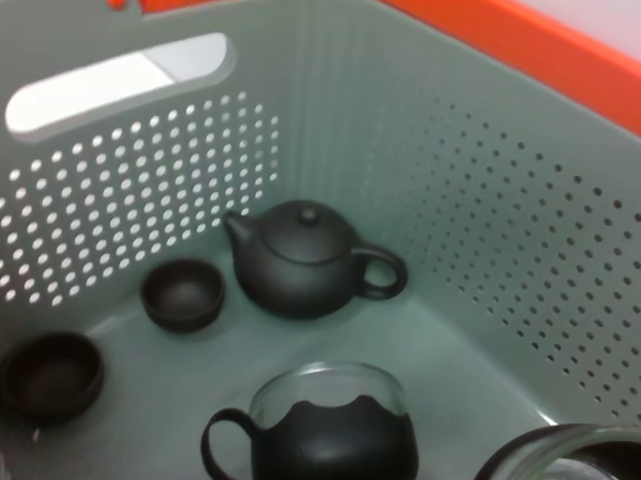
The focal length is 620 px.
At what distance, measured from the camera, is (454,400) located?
351mm

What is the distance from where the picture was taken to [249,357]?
1.181ft

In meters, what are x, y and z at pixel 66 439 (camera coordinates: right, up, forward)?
(-0.128, -0.100, 0.316)

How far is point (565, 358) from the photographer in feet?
1.08

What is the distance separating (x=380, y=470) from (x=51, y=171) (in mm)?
202

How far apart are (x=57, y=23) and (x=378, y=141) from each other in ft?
0.58

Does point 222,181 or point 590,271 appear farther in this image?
point 222,181

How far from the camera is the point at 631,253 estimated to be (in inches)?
10.86

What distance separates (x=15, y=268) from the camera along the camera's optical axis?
0.31m

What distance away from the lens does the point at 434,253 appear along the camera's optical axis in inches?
14.60

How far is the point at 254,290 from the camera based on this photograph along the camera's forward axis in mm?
371

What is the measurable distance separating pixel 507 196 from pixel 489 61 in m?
0.07

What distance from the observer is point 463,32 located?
295 mm

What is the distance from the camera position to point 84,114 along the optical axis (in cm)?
29.9

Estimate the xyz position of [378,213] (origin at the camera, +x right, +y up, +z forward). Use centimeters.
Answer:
(3.6, 1.7, 39.3)

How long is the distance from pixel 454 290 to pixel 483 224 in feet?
0.18

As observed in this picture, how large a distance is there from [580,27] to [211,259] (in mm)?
251

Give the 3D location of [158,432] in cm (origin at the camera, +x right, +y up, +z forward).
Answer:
(-8.3, -9.9, 32.3)

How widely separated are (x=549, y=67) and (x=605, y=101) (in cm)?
2.8

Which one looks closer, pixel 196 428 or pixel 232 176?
pixel 196 428

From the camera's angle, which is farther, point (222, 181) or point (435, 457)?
point (222, 181)
